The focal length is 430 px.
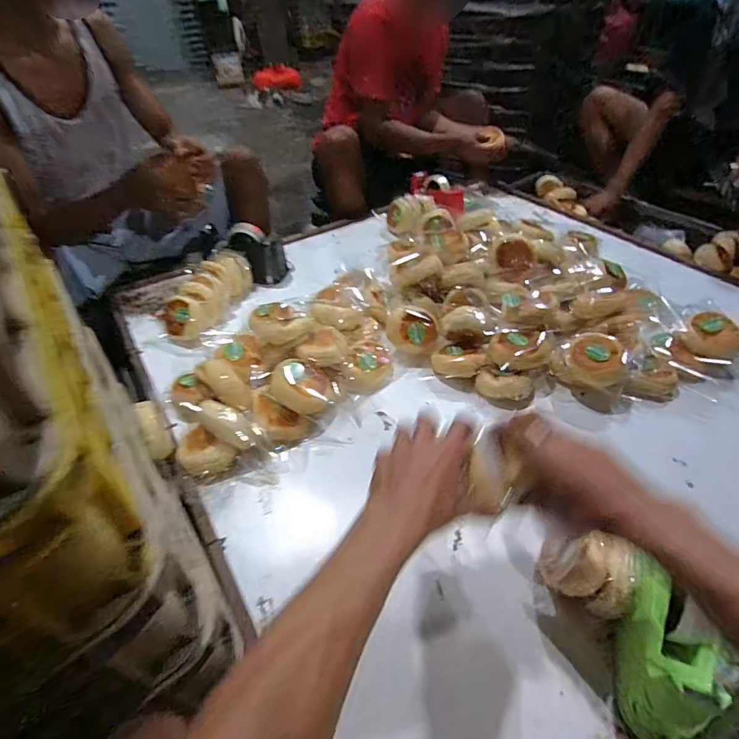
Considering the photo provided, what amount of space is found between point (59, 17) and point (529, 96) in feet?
5.310

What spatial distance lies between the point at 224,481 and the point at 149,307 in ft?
1.865

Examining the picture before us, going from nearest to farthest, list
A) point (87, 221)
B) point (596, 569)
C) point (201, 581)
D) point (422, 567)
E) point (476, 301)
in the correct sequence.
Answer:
point (201, 581)
point (596, 569)
point (422, 567)
point (476, 301)
point (87, 221)

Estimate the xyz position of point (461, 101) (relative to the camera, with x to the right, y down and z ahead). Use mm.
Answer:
(395, -1144, 1844)

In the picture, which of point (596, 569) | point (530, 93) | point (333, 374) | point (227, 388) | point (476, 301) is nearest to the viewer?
point (596, 569)

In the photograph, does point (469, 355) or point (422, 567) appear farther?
point (469, 355)

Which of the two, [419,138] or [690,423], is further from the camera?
[419,138]

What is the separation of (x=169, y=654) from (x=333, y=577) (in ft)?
0.626

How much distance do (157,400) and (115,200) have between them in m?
0.641

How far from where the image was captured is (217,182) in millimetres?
1035

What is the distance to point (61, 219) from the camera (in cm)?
101.5

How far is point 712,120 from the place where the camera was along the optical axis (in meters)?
1.361

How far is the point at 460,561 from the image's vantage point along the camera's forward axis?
0.565 metres

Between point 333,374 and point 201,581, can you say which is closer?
point 201,581

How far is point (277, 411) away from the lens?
0.692m

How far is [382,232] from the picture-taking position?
123.9 cm

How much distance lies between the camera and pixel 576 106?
169.8 cm

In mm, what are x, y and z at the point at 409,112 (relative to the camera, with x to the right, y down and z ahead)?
(142, -905, 1518)

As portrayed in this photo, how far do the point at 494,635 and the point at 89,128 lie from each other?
51.20 inches

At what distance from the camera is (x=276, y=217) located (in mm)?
2496

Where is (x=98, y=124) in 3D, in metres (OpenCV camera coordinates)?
(-0.647, -0.585, 1.031)

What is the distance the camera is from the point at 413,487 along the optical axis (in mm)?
378

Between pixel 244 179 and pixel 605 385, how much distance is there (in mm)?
1047
